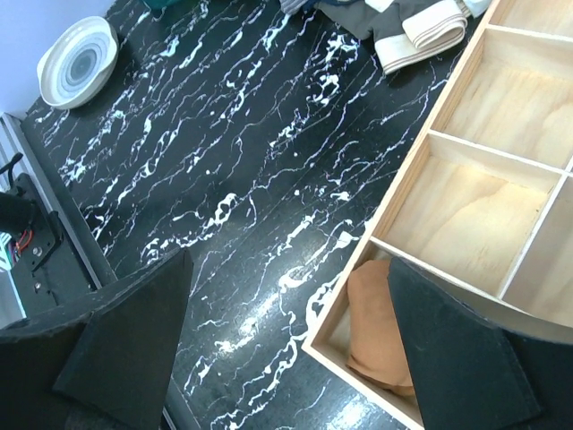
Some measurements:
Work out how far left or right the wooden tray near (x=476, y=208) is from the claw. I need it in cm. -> 17.3 centimetres right
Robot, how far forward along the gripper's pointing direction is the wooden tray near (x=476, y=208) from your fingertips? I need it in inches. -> roughly 5.2 inches
